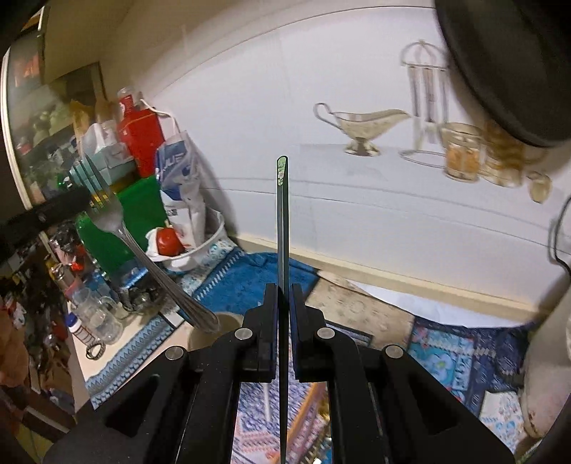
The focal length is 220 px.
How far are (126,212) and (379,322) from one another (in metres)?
0.63

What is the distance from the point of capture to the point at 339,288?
1.377 ft

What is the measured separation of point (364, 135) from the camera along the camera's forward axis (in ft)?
0.86

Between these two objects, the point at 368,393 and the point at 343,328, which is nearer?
the point at 368,393

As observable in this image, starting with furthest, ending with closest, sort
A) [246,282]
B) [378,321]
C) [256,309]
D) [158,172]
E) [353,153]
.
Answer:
1. [246,282]
2. [158,172]
3. [378,321]
4. [353,153]
5. [256,309]

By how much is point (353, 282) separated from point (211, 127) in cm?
42.4

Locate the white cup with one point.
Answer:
(218, 327)

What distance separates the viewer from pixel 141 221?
0.51 metres

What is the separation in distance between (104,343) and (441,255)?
74.5 centimetres

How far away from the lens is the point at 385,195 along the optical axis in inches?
11.69

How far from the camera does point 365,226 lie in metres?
0.35

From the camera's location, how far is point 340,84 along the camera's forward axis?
0.769 feet

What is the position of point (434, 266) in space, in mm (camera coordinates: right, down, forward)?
(264, 52, 304)

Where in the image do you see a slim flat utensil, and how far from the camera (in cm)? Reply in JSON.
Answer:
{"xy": [282, 214], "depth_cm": 13.2}

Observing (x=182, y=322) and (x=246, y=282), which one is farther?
(x=246, y=282)

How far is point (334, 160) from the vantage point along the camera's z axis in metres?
0.31

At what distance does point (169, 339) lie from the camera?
0.38 metres

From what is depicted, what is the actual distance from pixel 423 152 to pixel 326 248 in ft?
0.86

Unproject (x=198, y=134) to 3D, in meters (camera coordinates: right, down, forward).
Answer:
(-0.185, -0.233, 0.444)

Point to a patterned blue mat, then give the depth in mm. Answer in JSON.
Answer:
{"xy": [446, 357], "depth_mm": 238}
